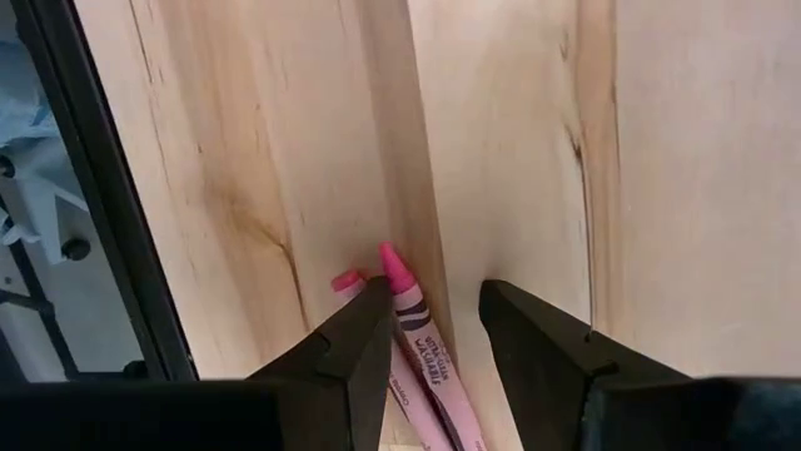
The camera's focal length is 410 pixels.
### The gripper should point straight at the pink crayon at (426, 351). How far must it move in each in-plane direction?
About 0.6 cm left and 1.3 cm down.

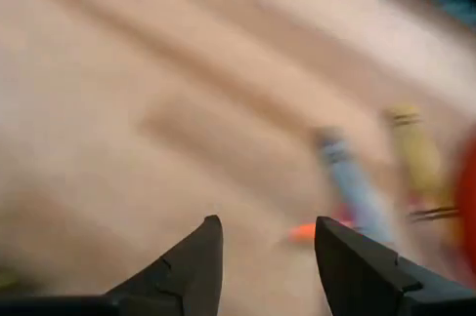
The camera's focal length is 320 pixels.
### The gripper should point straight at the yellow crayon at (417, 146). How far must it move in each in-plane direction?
About 10.1 cm right and 0.2 cm up.

